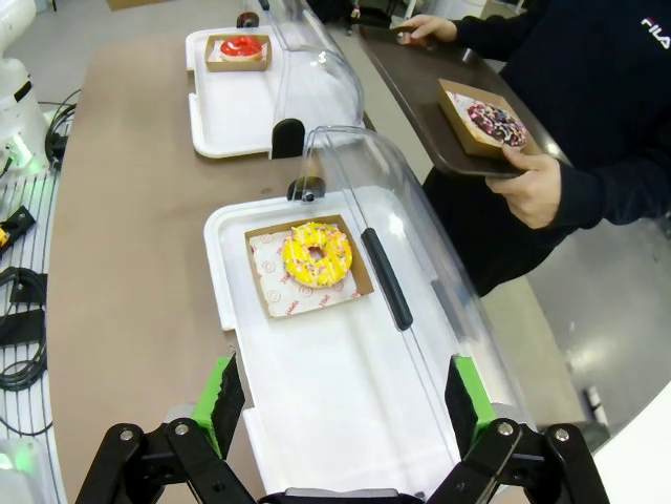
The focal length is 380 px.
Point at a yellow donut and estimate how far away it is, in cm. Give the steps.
Pixel: (310, 272)
Opposite edges: (282, 254), (351, 254)
Size in the image = 351 − 282 = 69 px
Actual size ≈ 9.2 cm
Distance = focal length × actual size / size in the image = 380 × 9.2 / 69 = 50.7 cm
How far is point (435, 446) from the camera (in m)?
0.428
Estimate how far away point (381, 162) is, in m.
0.430
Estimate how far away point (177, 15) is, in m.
2.339
